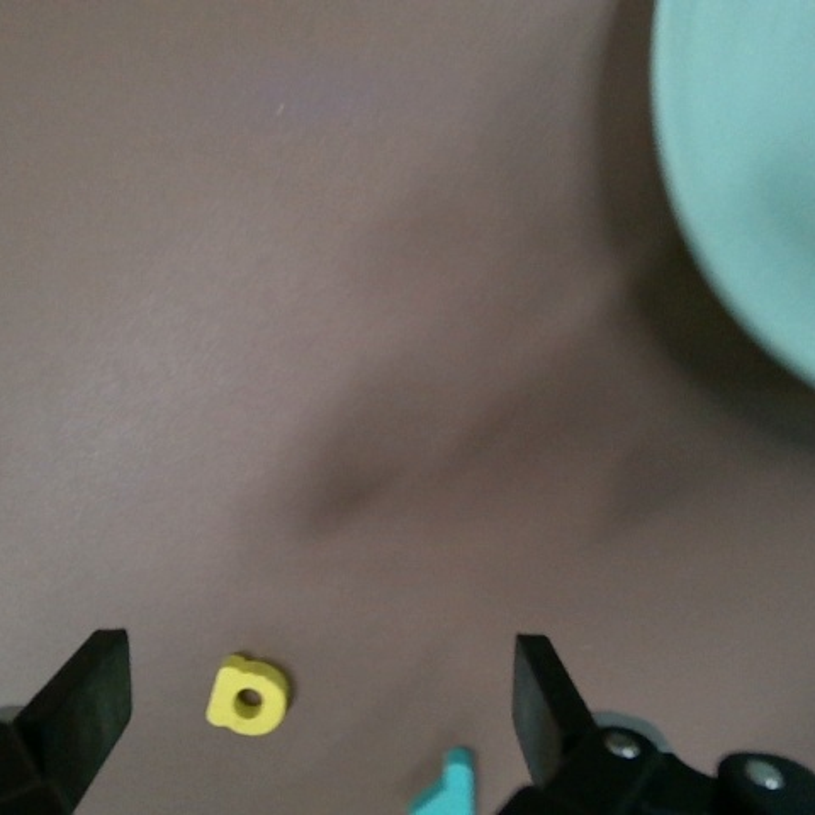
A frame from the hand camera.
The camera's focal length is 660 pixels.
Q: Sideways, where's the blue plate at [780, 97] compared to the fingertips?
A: right: 120 mm
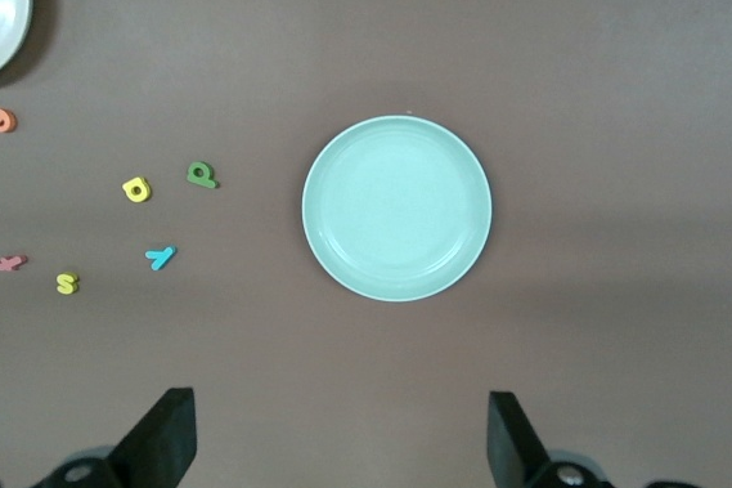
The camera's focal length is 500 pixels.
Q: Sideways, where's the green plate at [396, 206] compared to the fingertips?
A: right: 34 mm
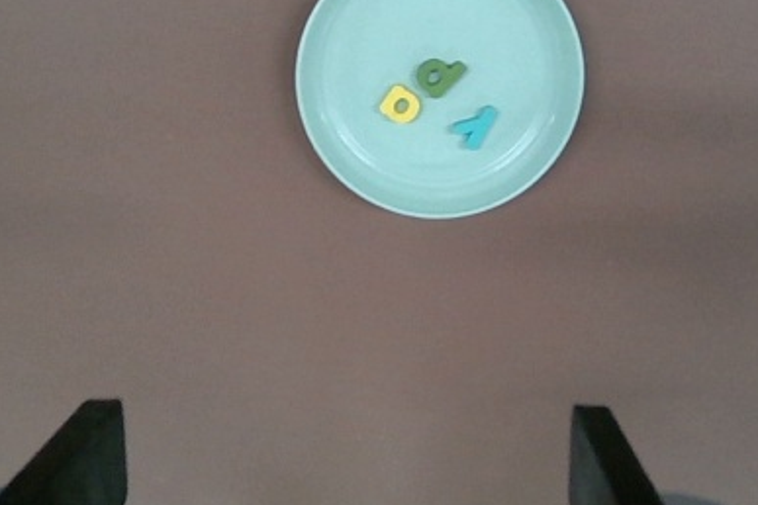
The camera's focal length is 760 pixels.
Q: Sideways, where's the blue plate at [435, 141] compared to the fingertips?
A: right: 37 mm
